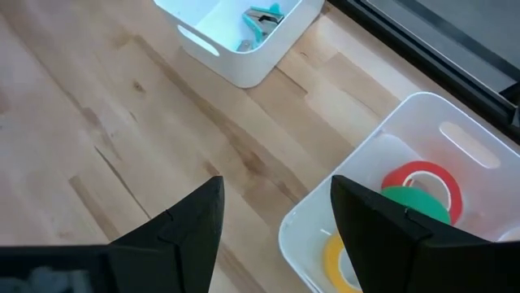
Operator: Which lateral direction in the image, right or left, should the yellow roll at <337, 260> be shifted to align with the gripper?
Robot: left
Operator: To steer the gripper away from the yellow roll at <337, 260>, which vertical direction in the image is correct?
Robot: up
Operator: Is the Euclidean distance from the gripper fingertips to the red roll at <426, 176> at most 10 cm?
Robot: no
